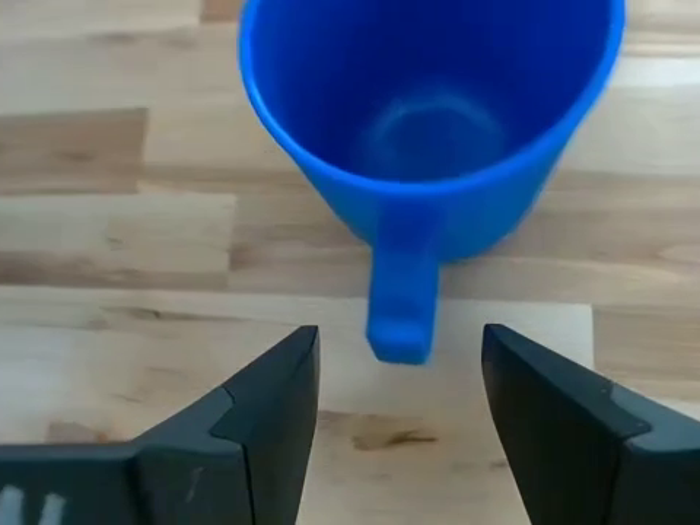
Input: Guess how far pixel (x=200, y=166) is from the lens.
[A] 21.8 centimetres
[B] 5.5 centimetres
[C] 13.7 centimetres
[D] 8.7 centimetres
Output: A
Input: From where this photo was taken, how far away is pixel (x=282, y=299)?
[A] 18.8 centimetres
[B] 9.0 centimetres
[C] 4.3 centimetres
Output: A
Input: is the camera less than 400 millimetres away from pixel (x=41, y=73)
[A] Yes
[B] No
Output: A
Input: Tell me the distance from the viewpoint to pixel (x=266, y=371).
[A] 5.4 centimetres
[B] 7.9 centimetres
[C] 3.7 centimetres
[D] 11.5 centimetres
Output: B
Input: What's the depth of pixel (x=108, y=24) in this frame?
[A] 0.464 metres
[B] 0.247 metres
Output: B
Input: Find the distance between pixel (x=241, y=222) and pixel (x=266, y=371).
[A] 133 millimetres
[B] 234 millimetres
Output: A
